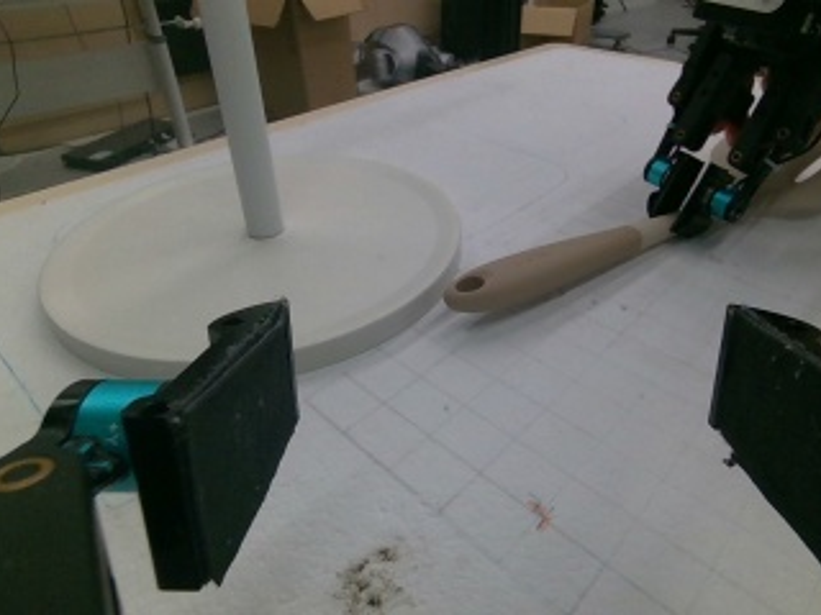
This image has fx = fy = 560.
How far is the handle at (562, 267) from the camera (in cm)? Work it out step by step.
Real size ≈ 2.1 cm
Edge pixels: (554, 243), (568, 284)
Size in the image = √((568 - 554)² + (284 - 243)²) = 43 px
Depth = focal length × real size / size in the image = 560 × 2.1 / 43 = 27.3 cm
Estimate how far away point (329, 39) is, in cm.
213.5
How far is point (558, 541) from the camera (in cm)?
17.0
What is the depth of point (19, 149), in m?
2.027
